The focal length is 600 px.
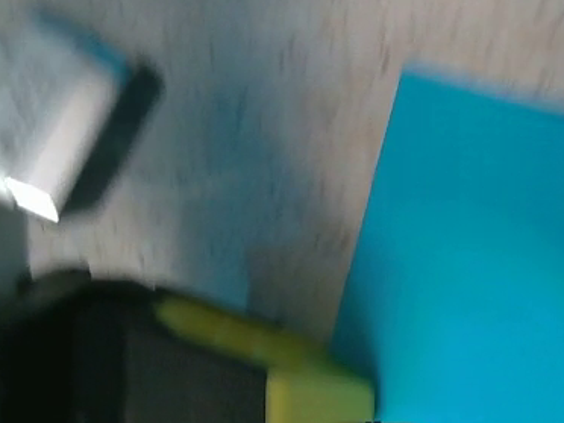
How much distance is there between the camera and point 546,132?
4.90 inches

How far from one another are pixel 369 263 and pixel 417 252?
0.056ft

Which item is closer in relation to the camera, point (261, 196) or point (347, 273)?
point (347, 273)

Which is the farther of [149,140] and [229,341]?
[149,140]

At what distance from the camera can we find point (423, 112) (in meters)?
0.148

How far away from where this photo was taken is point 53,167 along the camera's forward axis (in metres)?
0.137

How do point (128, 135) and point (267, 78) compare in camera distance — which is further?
point (267, 78)

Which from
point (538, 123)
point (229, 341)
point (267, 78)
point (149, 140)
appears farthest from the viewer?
point (149, 140)

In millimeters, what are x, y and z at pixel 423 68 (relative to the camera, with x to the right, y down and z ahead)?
(36, -36, 148)

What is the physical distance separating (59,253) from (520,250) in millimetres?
243

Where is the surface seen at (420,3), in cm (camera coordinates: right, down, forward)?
(3.5, -5.2, 14.7)

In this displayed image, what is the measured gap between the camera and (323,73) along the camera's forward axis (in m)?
0.173

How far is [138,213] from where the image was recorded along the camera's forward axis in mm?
252

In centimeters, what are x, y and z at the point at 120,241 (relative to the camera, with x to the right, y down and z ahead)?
(-6.8, 1.3, 26.5)

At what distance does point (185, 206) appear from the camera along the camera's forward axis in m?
0.227

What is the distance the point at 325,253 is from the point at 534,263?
0.214 feet

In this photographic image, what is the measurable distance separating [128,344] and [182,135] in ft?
0.345

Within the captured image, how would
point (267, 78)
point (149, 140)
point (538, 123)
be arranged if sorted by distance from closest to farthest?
point (538, 123) < point (267, 78) < point (149, 140)

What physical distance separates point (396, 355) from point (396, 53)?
0.080m

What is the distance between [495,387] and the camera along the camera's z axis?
13.6cm

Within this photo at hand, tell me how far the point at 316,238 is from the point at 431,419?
6.1 cm

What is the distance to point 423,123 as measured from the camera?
14.8cm

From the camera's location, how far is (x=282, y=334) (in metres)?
0.182
